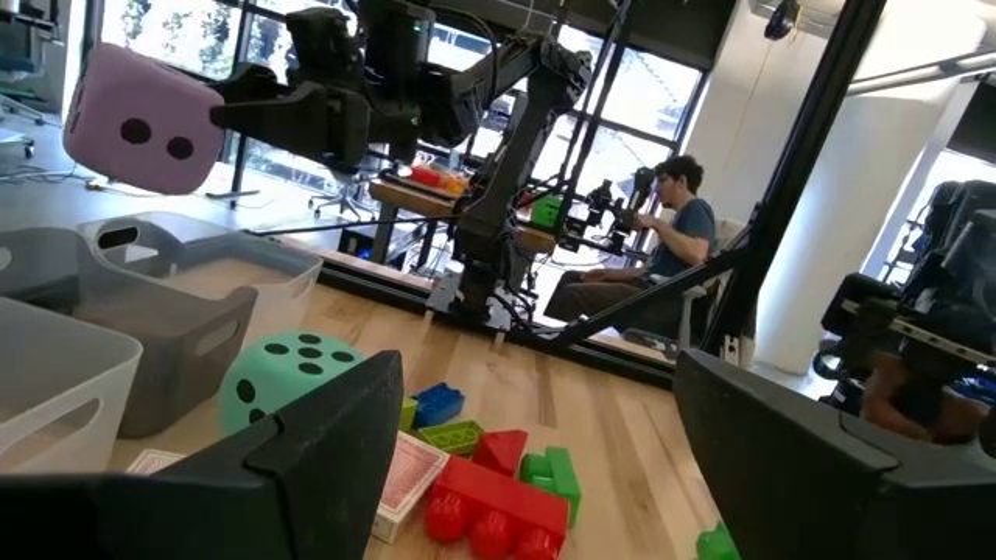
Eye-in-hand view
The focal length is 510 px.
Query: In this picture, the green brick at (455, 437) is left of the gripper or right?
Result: Left
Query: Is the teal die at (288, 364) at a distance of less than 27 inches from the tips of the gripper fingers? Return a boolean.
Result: True
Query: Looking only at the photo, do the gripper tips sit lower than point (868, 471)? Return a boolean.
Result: False
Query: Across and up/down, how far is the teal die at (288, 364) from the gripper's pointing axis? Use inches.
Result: 6.1 inches left, 4.4 inches down
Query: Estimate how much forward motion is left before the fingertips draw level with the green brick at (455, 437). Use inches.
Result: About 10.7 inches
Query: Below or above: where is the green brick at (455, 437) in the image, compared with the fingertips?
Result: Below
